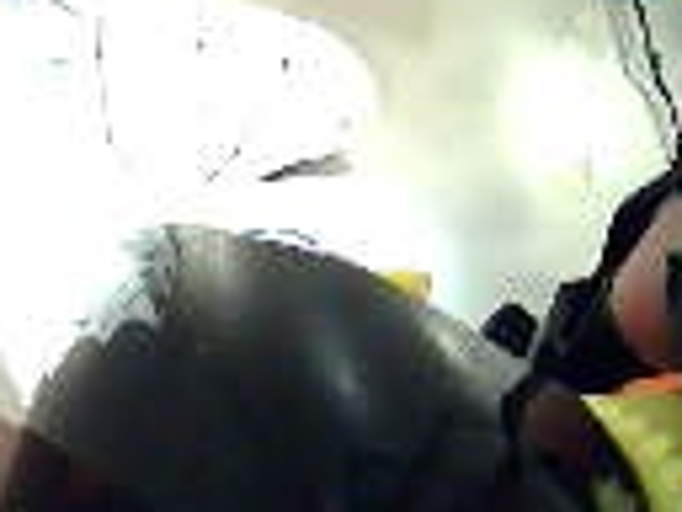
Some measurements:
Give the depth of the spot at (98, 152) relative to the camera. In cm, please. Number only.
18.5
Tell me the depth offset from the spot at (34, 45) to the spot at (306, 61). In cm, please. Number only.
6.4
quick q: the spot at (87, 72) under 38 centimeters from the cam?
yes
What's the range from the camera to the spot at (253, 162), in cm? Number only.
22.9
